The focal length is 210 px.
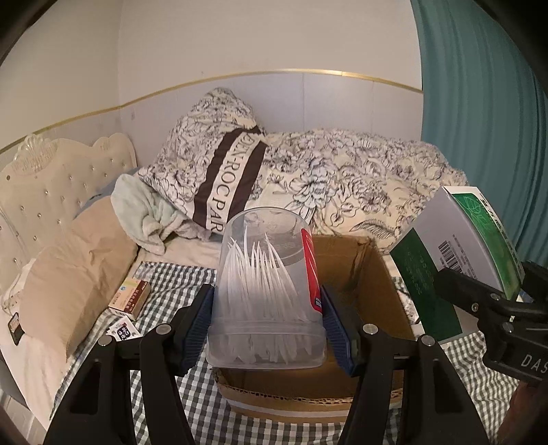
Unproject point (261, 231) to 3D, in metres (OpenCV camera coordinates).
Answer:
(-0.003, -0.002, 0.118)

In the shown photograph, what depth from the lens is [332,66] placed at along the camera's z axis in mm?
831

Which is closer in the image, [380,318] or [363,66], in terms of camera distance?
[380,318]

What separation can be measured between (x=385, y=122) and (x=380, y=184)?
73.0cm

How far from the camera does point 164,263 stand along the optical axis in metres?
0.532

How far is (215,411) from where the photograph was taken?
0.776 ft

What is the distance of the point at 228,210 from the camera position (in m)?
0.492

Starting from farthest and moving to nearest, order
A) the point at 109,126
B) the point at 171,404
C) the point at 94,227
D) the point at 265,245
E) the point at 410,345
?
1. the point at 109,126
2. the point at 94,227
3. the point at 265,245
4. the point at 410,345
5. the point at 171,404

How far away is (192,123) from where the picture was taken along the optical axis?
0.682 m

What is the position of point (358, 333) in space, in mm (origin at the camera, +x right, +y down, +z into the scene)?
(37, 39, 72)

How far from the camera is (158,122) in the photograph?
1.163 meters

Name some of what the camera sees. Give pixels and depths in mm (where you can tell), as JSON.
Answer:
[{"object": "open cardboard box", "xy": [370, 274], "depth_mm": 336}, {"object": "checked cloth", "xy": [171, 274], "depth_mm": 504}, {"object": "beige pillow", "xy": [69, 274]}, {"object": "teal curtain", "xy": [486, 103]}]

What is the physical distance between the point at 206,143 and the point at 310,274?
22.59 inches

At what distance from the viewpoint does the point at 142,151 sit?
1305 millimetres

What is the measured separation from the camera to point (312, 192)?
0.501m

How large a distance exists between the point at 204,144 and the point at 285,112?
686mm

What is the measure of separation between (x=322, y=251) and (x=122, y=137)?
1.580 m

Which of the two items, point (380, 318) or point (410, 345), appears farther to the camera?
point (380, 318)
